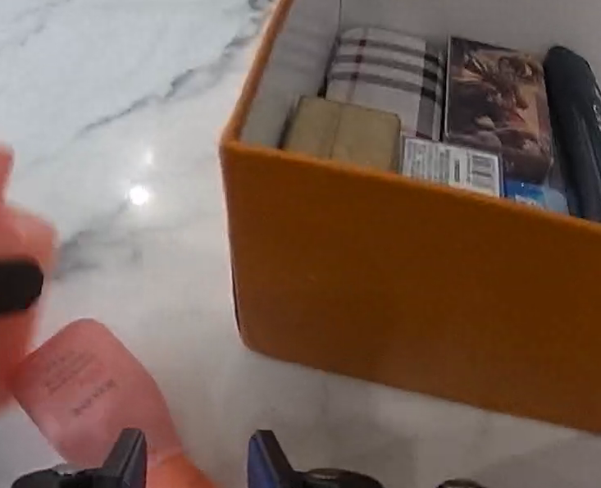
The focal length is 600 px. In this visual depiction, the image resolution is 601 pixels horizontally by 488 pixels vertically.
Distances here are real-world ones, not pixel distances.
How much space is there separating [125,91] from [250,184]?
0.215m

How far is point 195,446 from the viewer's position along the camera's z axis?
0.226m

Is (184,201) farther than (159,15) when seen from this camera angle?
No

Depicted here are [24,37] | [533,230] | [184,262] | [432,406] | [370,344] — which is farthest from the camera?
[24,37]

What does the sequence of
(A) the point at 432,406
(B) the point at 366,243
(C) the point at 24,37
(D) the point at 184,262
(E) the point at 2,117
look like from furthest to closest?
(C) the point at 24,37 → (E) the point at 2,117 → (D) the point at 184,262 → (A) the point at 432,406 → (B) the point at 366,243

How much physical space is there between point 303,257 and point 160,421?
7.4cm

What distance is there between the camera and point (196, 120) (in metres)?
0.330

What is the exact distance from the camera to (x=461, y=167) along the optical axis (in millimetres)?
247

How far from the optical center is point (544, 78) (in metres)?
0.327

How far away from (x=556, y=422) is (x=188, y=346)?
0.158 m

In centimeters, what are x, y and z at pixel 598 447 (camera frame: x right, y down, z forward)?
(13.0, 8.1, 22.9)

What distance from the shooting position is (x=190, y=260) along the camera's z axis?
27.6 cm

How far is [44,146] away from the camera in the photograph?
318 millimetres

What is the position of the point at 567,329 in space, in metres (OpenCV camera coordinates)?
(0.084, 0.025, 0.178)

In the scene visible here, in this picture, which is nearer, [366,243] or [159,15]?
[366,243]

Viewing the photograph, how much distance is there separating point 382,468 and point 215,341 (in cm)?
8.7

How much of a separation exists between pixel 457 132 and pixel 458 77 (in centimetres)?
4.4

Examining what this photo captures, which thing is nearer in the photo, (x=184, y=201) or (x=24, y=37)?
(x=184, y=201)

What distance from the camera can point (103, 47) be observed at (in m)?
0.372

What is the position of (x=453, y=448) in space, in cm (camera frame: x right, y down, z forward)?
(6.3, 7.9, 22.9)

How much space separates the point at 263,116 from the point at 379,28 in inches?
7.32

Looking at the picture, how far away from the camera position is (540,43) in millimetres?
328

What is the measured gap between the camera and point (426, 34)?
34.6cm
